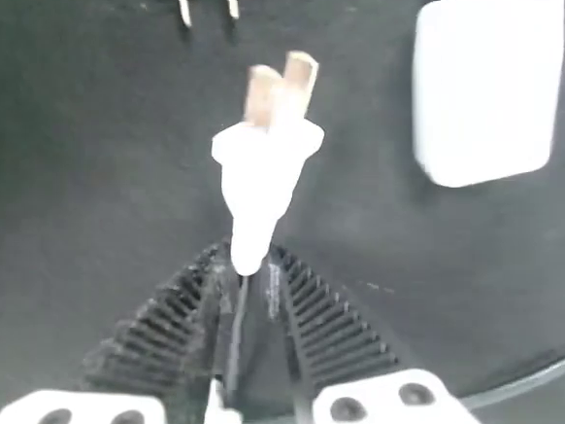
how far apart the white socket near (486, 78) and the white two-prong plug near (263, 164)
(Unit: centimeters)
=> ~6.3 cm
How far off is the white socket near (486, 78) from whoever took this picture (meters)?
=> ~0.114 m
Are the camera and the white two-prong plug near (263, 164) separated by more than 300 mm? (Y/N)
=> N
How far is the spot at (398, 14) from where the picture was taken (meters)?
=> ~0.129 m
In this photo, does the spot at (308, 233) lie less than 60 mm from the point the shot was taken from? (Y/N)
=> N
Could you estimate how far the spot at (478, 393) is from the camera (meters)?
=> ~0.179 m
